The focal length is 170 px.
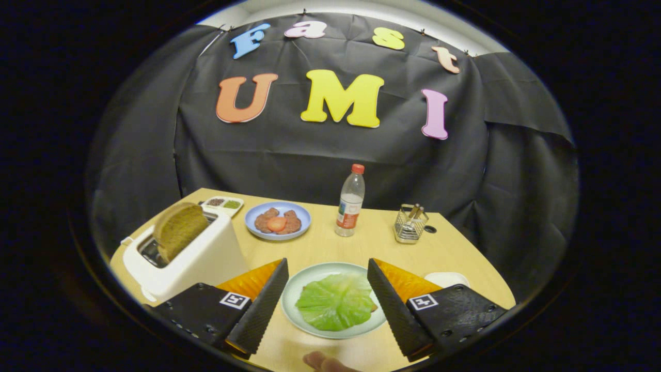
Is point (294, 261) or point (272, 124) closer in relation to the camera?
point (294, 261)

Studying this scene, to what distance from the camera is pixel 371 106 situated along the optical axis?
0.655m

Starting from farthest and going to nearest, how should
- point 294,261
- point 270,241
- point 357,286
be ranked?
point 270,241 > point 294,261 > point 357,286

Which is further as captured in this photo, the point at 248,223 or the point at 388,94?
the point at 388,94

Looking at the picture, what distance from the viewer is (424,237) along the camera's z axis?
0.497 metres

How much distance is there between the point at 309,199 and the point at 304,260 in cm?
45.7

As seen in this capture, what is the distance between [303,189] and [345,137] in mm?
332

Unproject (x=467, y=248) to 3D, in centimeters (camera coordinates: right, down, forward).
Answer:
(47.0, 24.1, 40.7)

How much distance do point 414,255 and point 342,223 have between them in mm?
236

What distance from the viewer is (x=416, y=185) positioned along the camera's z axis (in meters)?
0.799

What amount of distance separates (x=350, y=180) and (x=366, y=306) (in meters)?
0.332

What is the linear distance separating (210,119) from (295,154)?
52.5 centimetres

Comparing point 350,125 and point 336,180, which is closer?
point 350,125

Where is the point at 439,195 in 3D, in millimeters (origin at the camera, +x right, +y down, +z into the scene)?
(588, 36, 809)

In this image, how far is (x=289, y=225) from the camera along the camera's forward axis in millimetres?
457

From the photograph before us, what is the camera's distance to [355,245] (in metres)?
0.435

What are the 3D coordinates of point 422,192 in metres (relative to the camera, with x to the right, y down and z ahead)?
(0.473, 0.018, 0.813)

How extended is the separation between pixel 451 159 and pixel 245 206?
3.383ft

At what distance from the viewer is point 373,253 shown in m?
0.399

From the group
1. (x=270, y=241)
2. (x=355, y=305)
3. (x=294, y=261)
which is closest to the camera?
(x=355, y=305)

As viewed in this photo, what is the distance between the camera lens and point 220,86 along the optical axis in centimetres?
52.2

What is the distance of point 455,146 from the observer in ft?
2.317

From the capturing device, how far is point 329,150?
0.712 m
